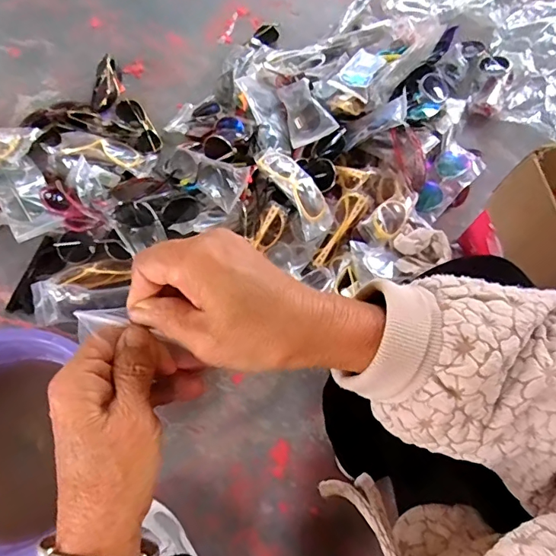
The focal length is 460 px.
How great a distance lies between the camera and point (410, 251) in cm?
77.6

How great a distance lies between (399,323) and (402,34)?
87.9cm

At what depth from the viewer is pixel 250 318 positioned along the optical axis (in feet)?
0.746

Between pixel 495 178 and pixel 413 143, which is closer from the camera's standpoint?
pixel 413 143

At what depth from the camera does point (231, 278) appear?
0.224 meters

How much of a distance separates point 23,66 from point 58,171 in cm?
25.7

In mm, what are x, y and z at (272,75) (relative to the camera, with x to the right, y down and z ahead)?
(-11, -394, 904)

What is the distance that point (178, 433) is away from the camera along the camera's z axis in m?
0.696

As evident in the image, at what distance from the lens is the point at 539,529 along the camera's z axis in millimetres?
217

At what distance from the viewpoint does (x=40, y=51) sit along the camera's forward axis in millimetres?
942

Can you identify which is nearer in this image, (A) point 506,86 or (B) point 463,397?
(B) point 463,397

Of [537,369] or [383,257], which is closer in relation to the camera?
[537,369]

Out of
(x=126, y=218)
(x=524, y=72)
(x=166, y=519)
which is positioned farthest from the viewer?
(x=524, y=72)

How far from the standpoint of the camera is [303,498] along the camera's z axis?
67.8 cm

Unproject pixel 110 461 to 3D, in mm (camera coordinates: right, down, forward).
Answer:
(-79, 86, 219)

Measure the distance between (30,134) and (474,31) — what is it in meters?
0.952

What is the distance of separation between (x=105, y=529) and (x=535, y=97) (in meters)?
1.061

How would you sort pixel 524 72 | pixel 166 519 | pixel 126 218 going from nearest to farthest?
pixel 166 519 < pixel 126 218 < pixel 524 72

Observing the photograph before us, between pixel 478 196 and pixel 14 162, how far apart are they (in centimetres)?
84.7

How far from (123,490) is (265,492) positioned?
50.9cm

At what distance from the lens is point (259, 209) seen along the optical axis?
0.773 metres

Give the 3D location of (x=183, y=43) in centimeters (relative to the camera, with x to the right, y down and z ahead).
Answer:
(-20.2, -50.0, 99.0)

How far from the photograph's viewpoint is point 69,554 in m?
0.215
